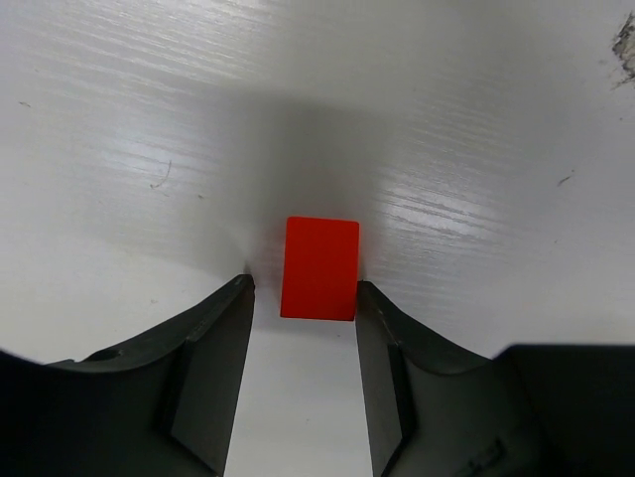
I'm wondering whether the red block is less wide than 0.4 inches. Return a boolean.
False
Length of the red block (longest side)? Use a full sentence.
Judging from the image, the red block is about 1.4 inches long.
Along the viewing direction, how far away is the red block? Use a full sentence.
The camera is separated from the red block by 5.3 inches.
